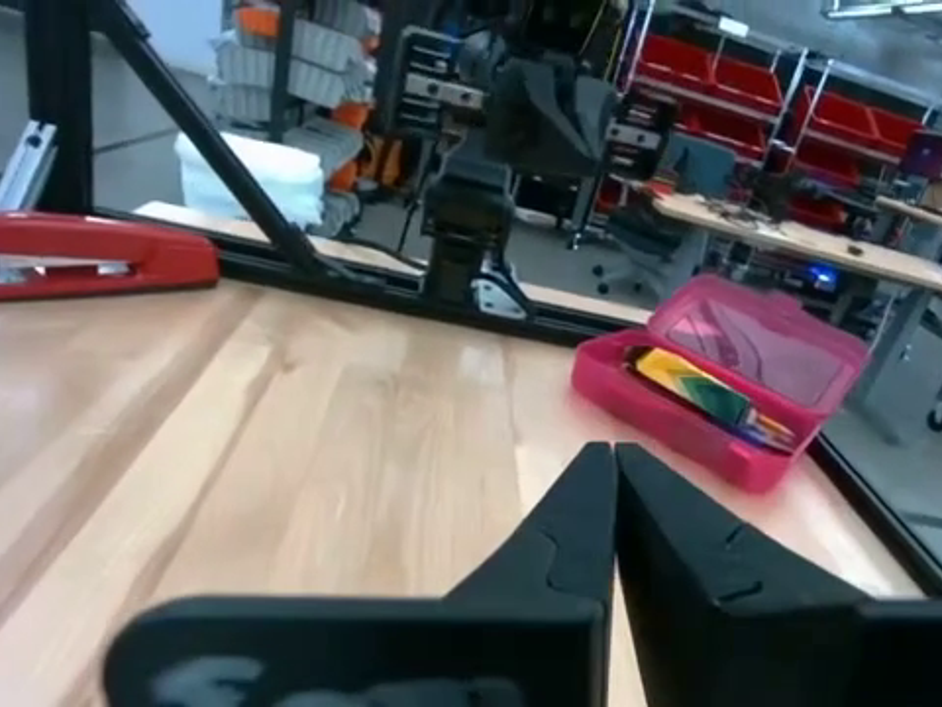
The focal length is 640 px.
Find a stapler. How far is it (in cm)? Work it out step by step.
Location: (55, 256)
Edge pixels: (85, 217), (85, 295)
Apparent size = 295 − 217 = 78 px
Physical size ≈ 6.2 cm
Depth = focal length × physical size ÷ apparent size = 640 × 6.2 ÷ 78 = 50.9 cm
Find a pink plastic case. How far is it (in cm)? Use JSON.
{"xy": [744, 332], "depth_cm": 72.4}
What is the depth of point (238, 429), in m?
0.416
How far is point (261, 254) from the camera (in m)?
0.653
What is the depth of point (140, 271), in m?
0.537
